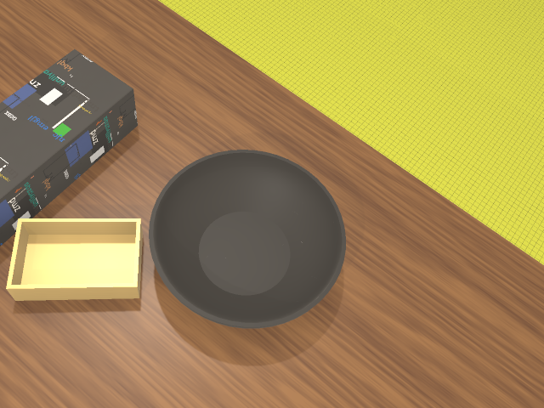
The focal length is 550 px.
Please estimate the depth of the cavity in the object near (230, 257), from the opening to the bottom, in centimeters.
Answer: 5.2
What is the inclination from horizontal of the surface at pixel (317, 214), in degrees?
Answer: 50
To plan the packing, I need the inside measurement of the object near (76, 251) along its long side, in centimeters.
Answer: 11.5
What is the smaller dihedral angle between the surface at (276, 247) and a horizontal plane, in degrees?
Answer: 0
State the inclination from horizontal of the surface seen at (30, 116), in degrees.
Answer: 0
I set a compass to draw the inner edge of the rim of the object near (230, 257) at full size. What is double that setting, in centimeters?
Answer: 19.7
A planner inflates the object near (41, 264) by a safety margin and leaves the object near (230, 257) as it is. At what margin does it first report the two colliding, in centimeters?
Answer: 1.5
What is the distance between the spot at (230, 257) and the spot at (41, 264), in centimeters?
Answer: 19.9
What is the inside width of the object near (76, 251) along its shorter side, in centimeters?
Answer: 6.9
